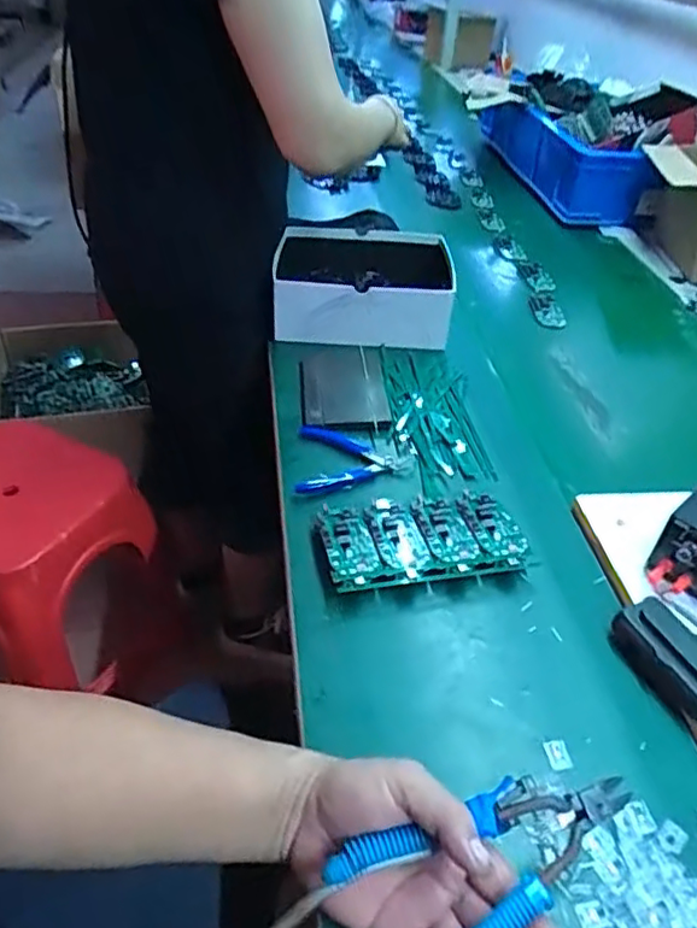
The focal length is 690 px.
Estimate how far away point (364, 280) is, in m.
0.965
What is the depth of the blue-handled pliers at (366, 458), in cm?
74.8
